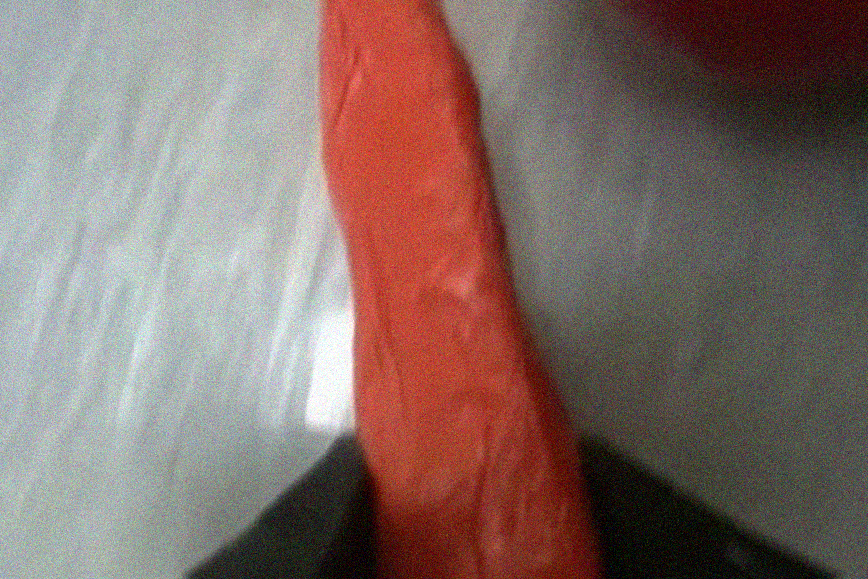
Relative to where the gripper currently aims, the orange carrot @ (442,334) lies 0.007 meters to the left and 0.028 meters up.
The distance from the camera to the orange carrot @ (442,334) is 0.088 meters.
